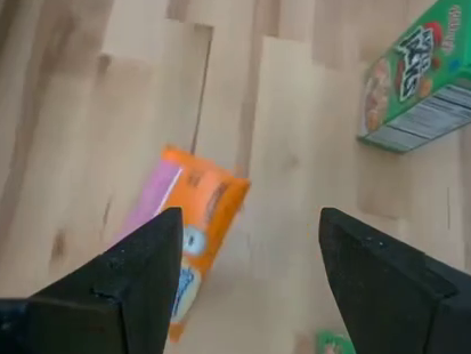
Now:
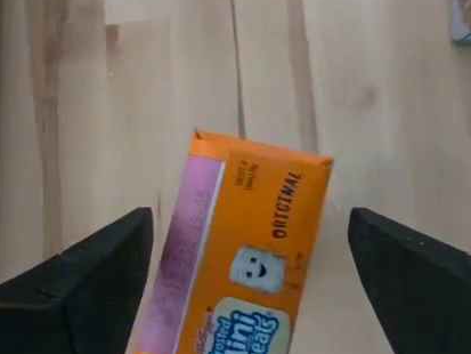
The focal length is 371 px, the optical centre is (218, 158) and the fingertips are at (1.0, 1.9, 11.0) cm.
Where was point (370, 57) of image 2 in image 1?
[298, 135]
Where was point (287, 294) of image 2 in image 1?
[205, 257]
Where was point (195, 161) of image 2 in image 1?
[166, 164]
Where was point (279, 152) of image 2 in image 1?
[218, 169]
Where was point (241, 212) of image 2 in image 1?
[187, 202]
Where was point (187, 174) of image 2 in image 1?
[158, 171]
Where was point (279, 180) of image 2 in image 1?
[214, 186]
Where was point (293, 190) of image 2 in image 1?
[221, 194]
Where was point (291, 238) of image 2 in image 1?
[213, 224]
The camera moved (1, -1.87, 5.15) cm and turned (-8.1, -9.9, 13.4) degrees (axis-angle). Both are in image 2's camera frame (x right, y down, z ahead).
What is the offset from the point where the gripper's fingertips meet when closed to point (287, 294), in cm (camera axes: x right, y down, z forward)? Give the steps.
In image 1: (205, 257)
Lens distortion: small
With the camera's turn undone = (205, 257) rotated by (8.1, 9.9, -13.4) degrees = (285, 197)
Disparity in y = 197 - 294 = -97 px
Pixels from centre = 197 - 158 = 39 px
Depth = (focal length * move down - pixels from centre * move ahead) / disparity = (371 * (-1.87) - 39 * 5.15) / (-97) = (-693.77 - 200.85) / (-97) = -894.62 / (-97) = 9.2 cm
Right of the camera = (x - centre x) * depth / focal length = (287 - 218) * 9.2 / 371 = 1.7 cm
Down from the camera = (y - centre y) * depth / focal length = (294 - 158) * 9.2 / 371 = 3.4 cm
From the fingertips = (right, down, depth) - fingertips = (1.7, 3.4, 9.2) - (1.0, 1.9, 11.0) = (0.7, 1.5, -1.8) cm
If I closed now, would that point be between the fingertips? yes
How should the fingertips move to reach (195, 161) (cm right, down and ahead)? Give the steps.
In image 1: (166, 164)
Lens distortion: small
With the camera's turn undone = (166, 164) rotated by (8.1, 9.9, -13.4) degrees = (227, 116)
Disparity in y = 116 - 161 = -45 px
Pixels from centre = 116 - 158 = -42 px
Depth = (focal length * move down - pixels from centre * move ahead) / disparity = (371 * (-1.87) - (-42) * 5.15) / (-45) = (-693.77 - (-216.3)) / (-45) = -477.47 / (-45) = 10.6 cm
Right of the camera = (x - centre x) * depth / focal length = (195 - 218) * 10.6 / 371 = -0.7 cm
Down from the camera = (y - centre y) * depth / focal length = (161 - 158) * 10.6 / 371 = 0.1 cm
From the fingertips = (right, down, depth) - fingertips = (-0.7, 0.1, 10.6) - (1.0, 1.9, 11.0) = (-1.7, -1.8, -0.4) cm
If I closed now, would that point be between the fingertips? no
